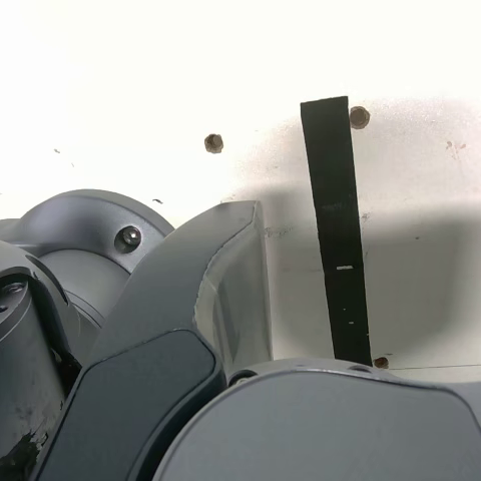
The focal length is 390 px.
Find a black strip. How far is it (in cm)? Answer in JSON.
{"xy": [324, 117], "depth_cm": 16.7}
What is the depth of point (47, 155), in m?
0.19
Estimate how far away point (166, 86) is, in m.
0.17
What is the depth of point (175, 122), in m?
0.17
